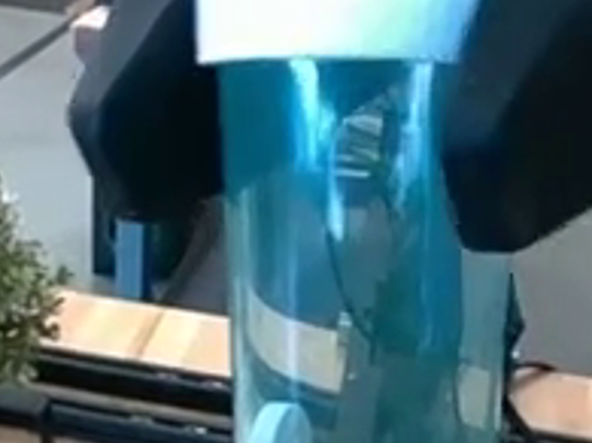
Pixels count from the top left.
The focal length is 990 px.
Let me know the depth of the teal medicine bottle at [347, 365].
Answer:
About 8.3 centimetres
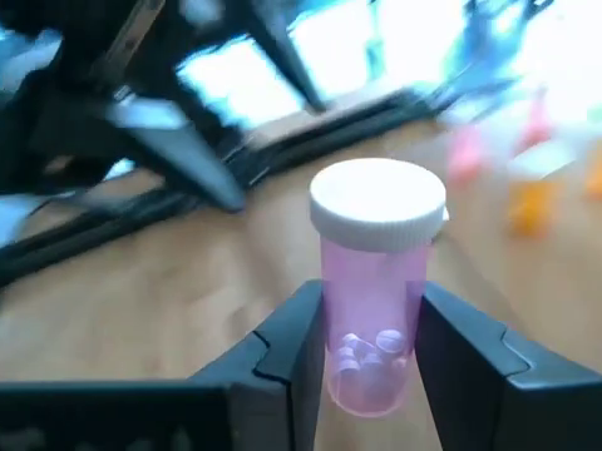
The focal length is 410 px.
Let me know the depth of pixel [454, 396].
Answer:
About 7.5 centimetres
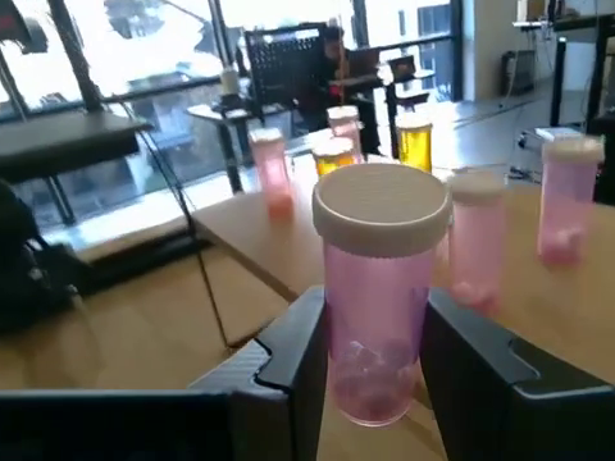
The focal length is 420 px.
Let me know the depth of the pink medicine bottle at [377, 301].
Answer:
About 8.3 centimetres
